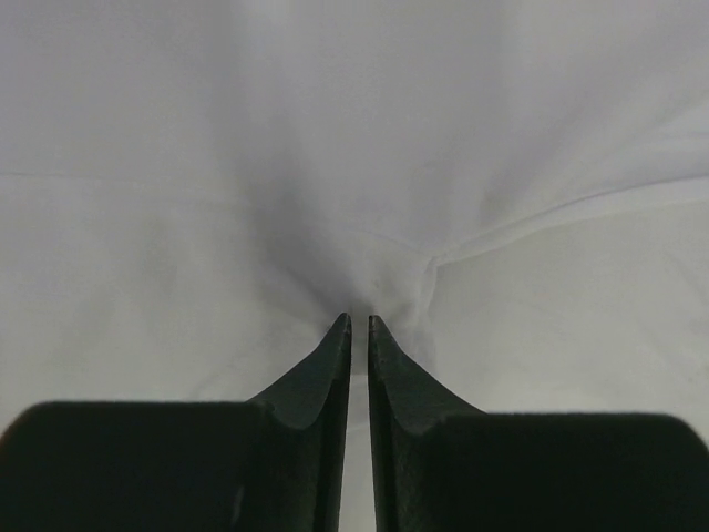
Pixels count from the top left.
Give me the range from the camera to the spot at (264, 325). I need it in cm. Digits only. 15.3
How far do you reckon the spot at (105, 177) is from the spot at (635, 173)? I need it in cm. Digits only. 18.0
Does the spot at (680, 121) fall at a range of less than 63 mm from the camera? no
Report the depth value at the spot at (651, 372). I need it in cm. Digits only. 18.3
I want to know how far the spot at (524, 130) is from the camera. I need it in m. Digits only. 0.145
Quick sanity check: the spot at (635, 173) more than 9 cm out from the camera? yes
